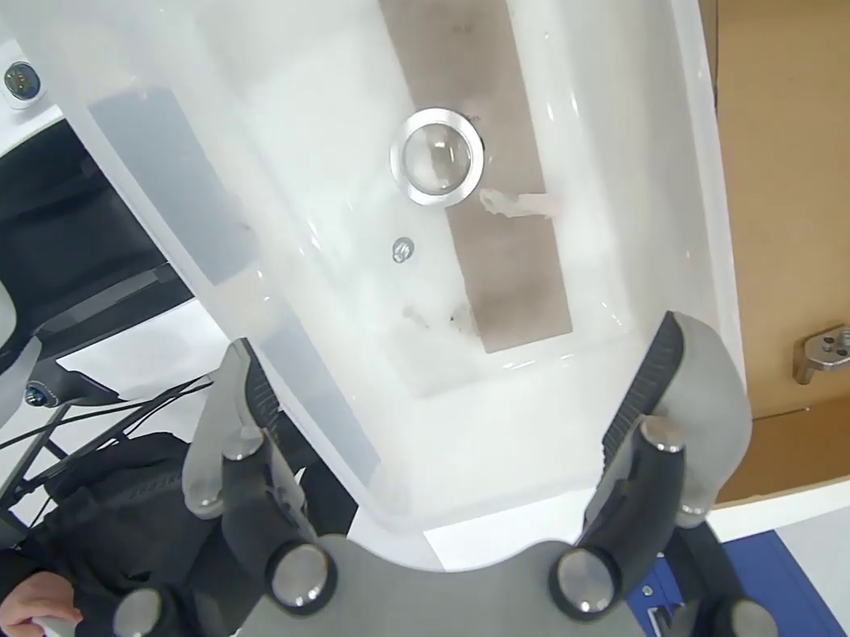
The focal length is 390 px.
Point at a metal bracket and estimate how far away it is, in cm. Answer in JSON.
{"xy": [836, 353], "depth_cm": 25.3}
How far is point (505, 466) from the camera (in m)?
0.33
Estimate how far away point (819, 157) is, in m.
0.21
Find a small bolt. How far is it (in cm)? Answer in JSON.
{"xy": [402, 252], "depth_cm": 23.9}
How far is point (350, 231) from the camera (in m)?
0.23
